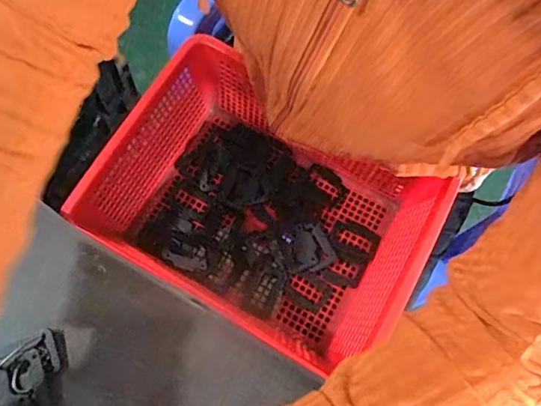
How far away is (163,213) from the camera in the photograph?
50.5 cm

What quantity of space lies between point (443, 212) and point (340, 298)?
5.69 inches

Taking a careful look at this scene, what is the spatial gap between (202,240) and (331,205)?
0.152 meters

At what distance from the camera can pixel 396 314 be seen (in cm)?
37.8

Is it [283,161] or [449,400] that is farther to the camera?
[283,161]

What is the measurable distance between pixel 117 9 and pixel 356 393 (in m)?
0.284

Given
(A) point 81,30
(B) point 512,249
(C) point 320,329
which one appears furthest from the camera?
(C) point 320,329

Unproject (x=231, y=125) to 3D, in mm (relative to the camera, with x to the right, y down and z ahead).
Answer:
(-47, -93, 539)

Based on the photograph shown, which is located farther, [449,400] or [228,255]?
[228,255]

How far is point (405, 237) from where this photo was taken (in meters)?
0.455

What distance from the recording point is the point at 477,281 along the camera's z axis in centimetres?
26.3

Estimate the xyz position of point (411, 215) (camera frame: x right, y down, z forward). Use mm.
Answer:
(147, 13, 472)

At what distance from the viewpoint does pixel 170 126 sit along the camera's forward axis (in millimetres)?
488

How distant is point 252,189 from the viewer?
1.688 ft

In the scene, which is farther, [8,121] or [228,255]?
[228,255]

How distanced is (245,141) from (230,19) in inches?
9.72

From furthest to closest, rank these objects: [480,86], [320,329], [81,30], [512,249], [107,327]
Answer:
[320,329]
[107,327]
[81,30]
[512,249]
[480,86]

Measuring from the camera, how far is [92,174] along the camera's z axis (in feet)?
1.347

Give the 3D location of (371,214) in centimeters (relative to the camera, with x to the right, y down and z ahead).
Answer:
(11.5, 1.3, 51.3)

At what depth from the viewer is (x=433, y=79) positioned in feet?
0.732

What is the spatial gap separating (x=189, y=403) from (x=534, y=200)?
0.262 meters

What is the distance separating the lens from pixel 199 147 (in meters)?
0.534

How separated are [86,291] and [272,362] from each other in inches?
6.07
